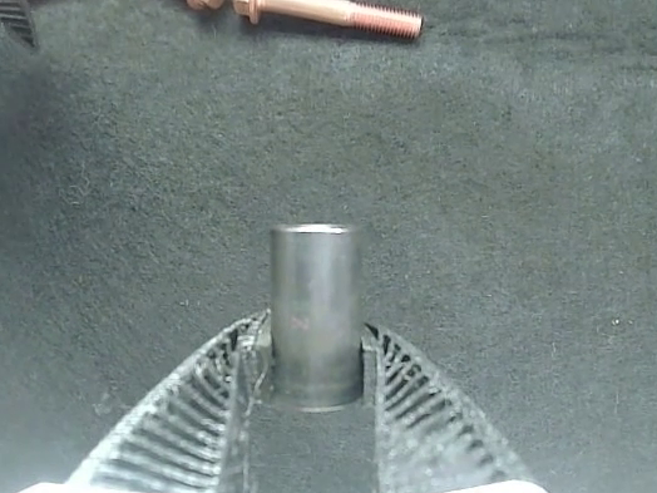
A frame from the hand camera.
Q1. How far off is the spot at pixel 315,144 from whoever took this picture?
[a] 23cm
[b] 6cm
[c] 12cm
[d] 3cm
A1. a

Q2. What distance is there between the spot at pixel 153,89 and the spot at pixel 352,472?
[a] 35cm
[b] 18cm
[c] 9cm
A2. b

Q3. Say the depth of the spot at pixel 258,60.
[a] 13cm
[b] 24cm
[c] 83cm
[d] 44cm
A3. b

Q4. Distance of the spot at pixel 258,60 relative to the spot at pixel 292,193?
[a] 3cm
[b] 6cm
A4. b

